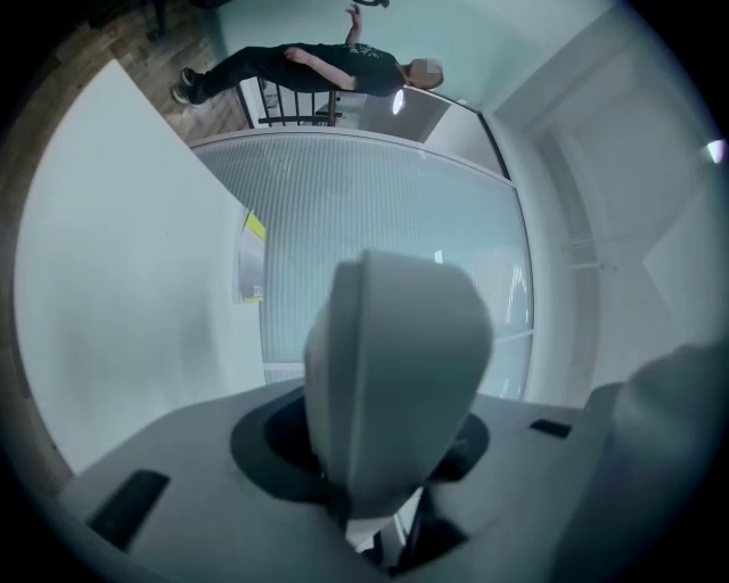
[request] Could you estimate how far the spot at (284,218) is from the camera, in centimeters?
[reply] 42.8
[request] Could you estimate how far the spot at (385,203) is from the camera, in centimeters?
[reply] 46.7
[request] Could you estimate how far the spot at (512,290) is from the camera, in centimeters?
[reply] 53.9
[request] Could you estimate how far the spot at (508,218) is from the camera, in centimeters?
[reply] 54.4
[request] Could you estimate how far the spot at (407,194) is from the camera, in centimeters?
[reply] 47.1
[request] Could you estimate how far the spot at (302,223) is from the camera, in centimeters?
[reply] 43.9
